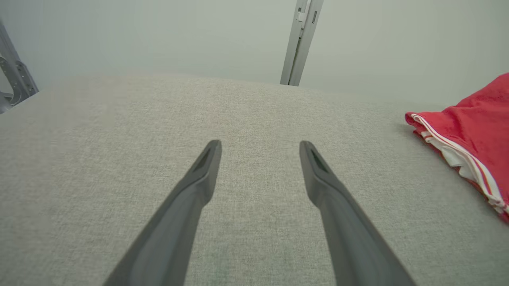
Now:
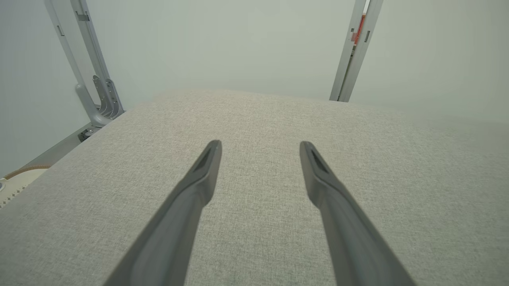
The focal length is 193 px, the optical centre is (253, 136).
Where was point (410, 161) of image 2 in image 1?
[348, 146]
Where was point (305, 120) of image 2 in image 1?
[244, 106]
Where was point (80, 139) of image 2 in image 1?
out of view
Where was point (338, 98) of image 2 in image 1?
[288, 82]
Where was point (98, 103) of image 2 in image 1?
[7, 91]
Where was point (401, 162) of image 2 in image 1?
[340, 147]
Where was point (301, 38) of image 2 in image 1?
[247, 15]
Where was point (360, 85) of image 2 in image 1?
[308, 68]
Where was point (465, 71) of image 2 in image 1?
[403, 55]
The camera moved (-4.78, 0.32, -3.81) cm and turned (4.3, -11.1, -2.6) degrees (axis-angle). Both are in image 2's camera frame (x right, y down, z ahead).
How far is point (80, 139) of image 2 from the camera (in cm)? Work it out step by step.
Same point in image 1: out of view, so can't triangulate
Estimated depth ≈ 81.6 cm
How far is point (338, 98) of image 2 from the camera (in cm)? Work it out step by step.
Same point in image 1: (288, 82)
Lens distortion: small
Corrected for the turn = (288, 82) rotated by (-4.3, 11.1, 2.6) degrees = (330, 97)
Disparity in x = 330 - 338 = -8 px, too small to triangulate
Estimated depth ≈ 77.1 cm
